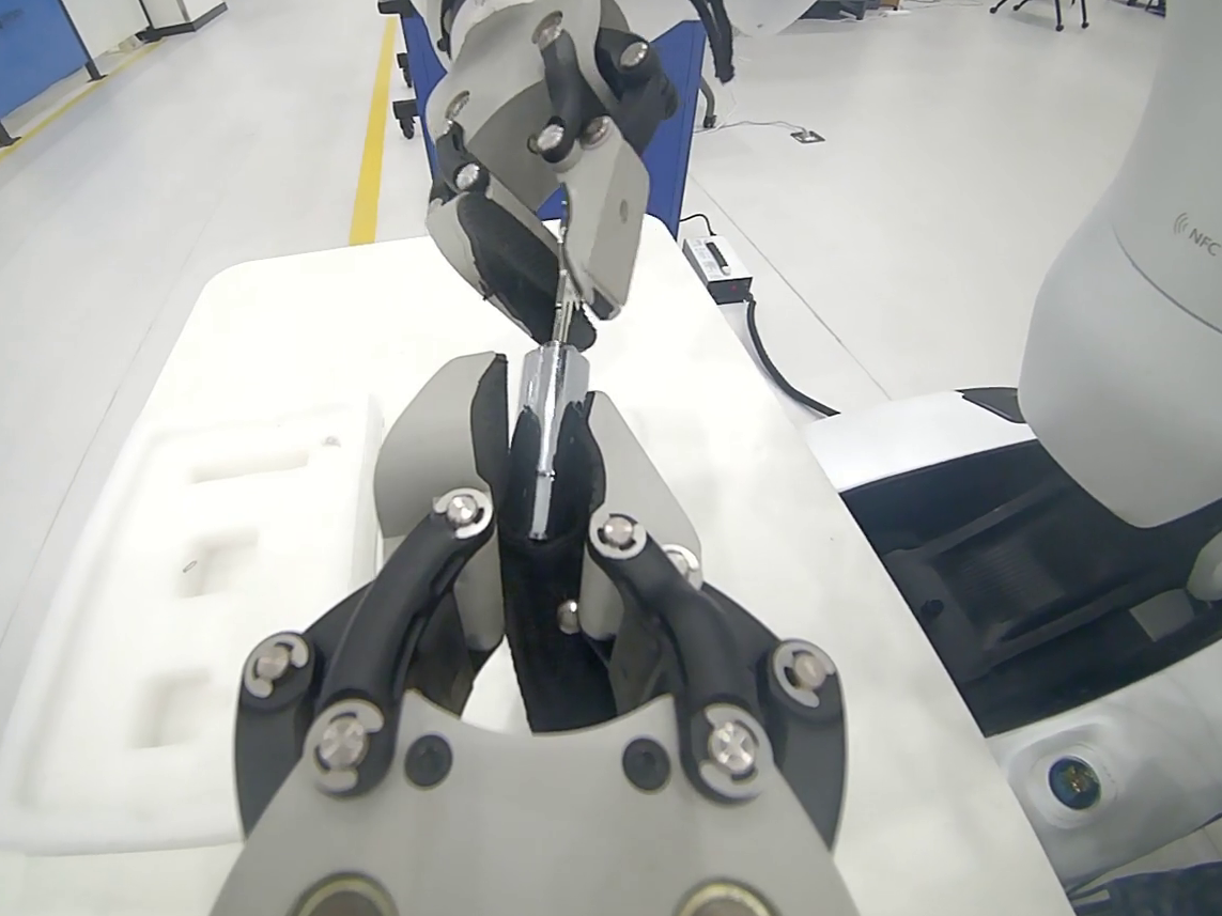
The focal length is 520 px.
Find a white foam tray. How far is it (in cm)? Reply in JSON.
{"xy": [215, 540], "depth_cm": 35.4}
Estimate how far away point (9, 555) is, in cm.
105.7
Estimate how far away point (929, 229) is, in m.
1.786
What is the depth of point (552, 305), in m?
0.136
